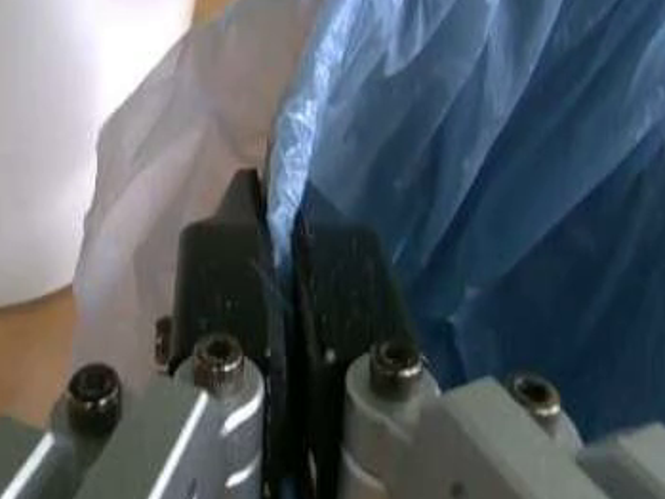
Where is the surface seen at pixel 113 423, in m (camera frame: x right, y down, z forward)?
(-0.033, 0.020, 0.089)

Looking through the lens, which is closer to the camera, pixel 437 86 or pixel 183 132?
pixel 183 132

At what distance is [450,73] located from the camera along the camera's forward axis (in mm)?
191

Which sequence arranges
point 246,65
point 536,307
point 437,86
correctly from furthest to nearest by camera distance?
point 536,307 → point 437,86 → point 246,65

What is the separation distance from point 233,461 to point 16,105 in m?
0.32

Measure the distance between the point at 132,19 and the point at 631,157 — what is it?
0.895ft

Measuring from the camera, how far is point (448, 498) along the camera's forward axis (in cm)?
8.1

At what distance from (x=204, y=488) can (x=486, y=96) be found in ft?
0.50

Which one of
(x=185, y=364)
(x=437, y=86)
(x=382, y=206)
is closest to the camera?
(x=185, y=364)

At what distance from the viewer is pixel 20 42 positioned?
0.31 metres

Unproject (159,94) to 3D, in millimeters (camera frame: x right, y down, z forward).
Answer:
(-48, -32, 164)

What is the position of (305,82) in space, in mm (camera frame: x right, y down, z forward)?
(-5, -24, 118)

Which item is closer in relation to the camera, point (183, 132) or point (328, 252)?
point (328, 252)

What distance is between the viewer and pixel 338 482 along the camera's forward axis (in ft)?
0.32

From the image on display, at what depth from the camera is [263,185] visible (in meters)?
0.12

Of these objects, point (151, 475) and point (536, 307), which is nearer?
point (151, 475)

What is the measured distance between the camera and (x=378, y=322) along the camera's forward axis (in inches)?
3.92

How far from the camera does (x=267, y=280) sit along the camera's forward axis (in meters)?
0.10

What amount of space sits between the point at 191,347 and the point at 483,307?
0.622 feet

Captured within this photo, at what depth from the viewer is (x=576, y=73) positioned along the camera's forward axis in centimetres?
21.3

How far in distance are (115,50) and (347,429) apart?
325 millimetres

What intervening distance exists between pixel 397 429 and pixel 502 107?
141mm

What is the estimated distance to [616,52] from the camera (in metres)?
0.21
